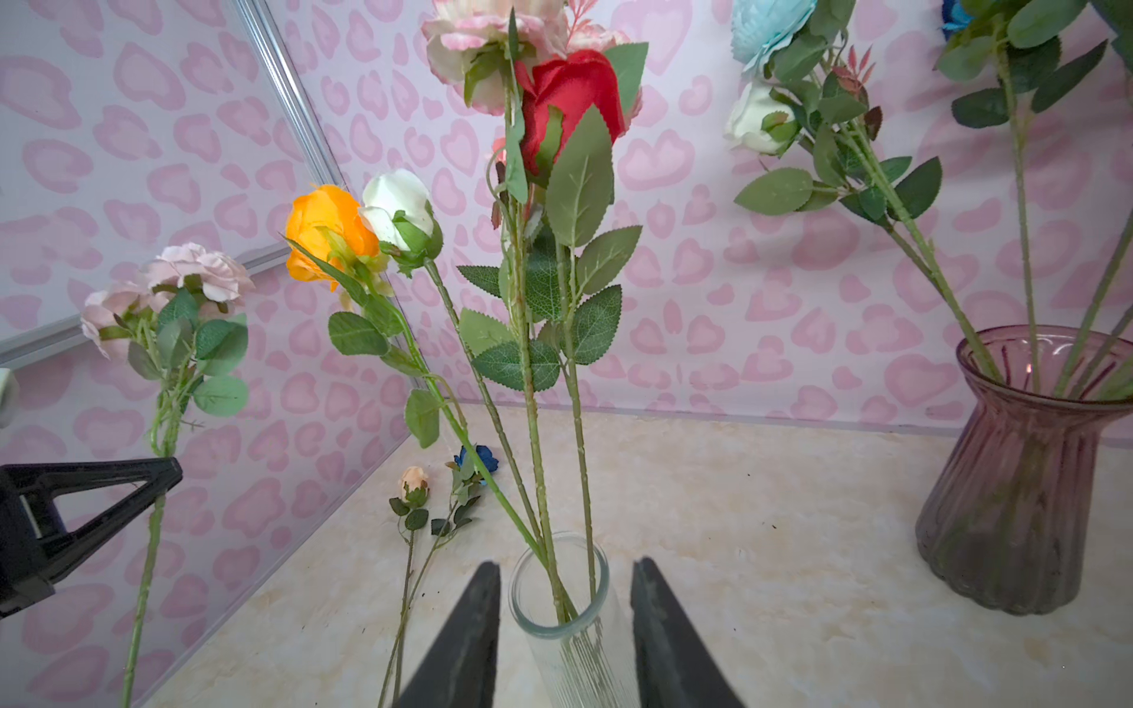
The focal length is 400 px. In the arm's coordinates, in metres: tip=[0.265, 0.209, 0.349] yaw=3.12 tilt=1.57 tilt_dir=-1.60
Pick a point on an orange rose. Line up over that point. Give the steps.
Orange rose: at (328, 207)
Going straight down, the gripper lands: below the picture
Error right in the picture ~ -0.139 m
Error up in the picture ~ 0.229 m
Picture right, in the arm's axes = (cos(yaw), sin(yaw)) = (cos(3.12), sin(3.12)) = (-1.000, 0.022)
Picture up, in the arm's axes = (-sin(yaw), cos(yaw)) = (-0.022, -1.000)
Move = error right * picture right + error up * picture up = -0.139 * (-1.000, 0.022) + 0.229 * (-0.022, -1.000) = (0.134, -0.232) m
Goal = tip + move = (0.265, 0.209) + (0.134, -0.232) = (0.399, -0.023) m
Distance to move = sqrt(0.134**2 + (-0.232)**2) = 0.268 m
Lined up already (within 0.02 m)? 0.268 >= 0.02, so no
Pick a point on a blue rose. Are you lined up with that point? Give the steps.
Blue rose: at (757, 28)
Going straight down, the gripper lands: below the picture
Error right in the picture ~ 0.185 m
Error up in the picture ~ 0.297 m
Picture right, in the arm's axes = (cos(yaw), sin(yaw)) = (cos(3.12), sin(3.12)) = (-1.000, 0.022)
Picture up, in the arm's axes = (-sin(yaw), cos(yaw)) = (-0.022, -1.000)
Move = error right * picture right + error up * picture up = 0.185 * (-1.000, 0.022) + 0.297 * (-0.022, -1.000) = (-0.192, -0.293) m
Goal = tip + move = (0.265, 0.209) + (-0.192, -0.293) = (0.073, -0.084) m
Distance to move = sqrt((-0.192)**2 + (-0.293)**2) = 0.350 m
Lined up (within 0.02 m)? 0.350 >= 0.02, so no
